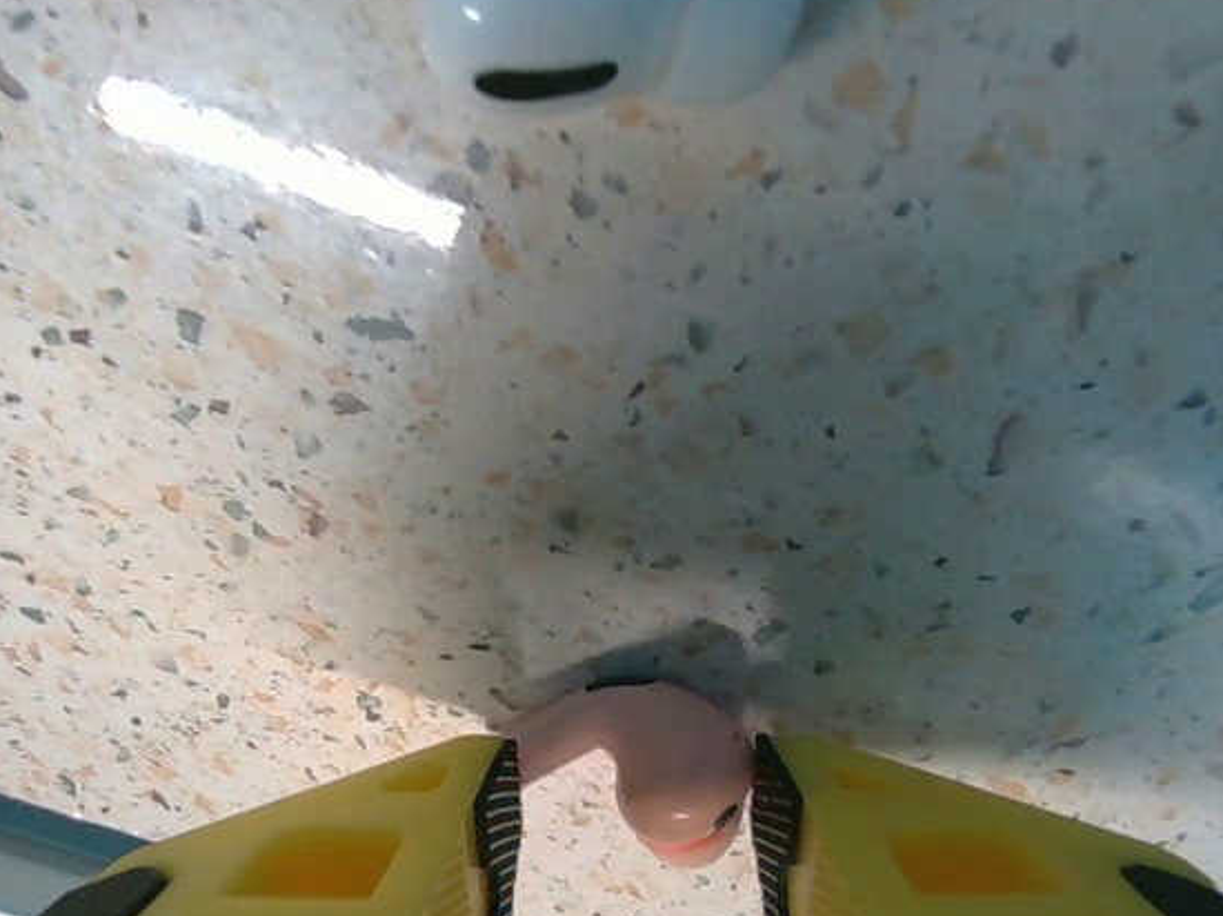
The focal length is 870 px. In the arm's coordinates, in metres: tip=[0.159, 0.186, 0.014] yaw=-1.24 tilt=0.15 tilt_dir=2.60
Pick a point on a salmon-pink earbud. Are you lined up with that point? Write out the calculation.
Salmon-pink earbud: at (650, 759)
Where the gripper would land: (634, 779)
Offset right in the picture ≈ 0.002 m
Offset up in the picture ≈ 0.005 m
Picture right, in the arm's axes = (cos(yaw), sin(yaw)) = (cos(-1.24), sin(-1.24)) = (0.325, -0.946)
Picture up, in the arm's axes = (-sin(yaw), cos(yaw)) = (0.946, 0.325)
Move = offset right × picture right + offset up × picture up = 0.002 × (0.325, -0.946) + 0.005 × (0.946, 0.325) = (0.005, 0.000) m
Goal = tip + move = (0.159, 0.186) + (0.005, 0.000) = (0.164, 0.186) m
Length of the move = √(0.005² + 0.000²) = 0.005 m
Lined up (within 0.02 m)? 0.005 < 0.02, so yes
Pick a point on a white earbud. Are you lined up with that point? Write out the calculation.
White earbud: at (610, 3)
Where the gripper would land: (634, 779)
Offset right in the picture ≈ 0.000 m
Offset up in the picture ≈ 0.074 m
Picture right, in the arm's axes = (cos(yaw), sin(yaw)) = (cos(-1.24), sin(-1.24)) = (0.325, -0.946)
Picture up, in the arm's axes = (-sin(yaw), cos(yaw)) = (0.946, 0.325)
Move = offset right × picture right + offset up × picture up = 0.000 × (0.325, -0.946) + 0.074 × (0.946, 0.325) = (0.070, 0.024) m
Goal = tip + move = (0.159, 0.186) + (0.070, 0.024) = (0.229, 0.210) m
Length of the move = √(0.070² + 0.024²) = 0.074 m
Lined up (within 0.02 m)? 0.074 ≥ 0.02, so no
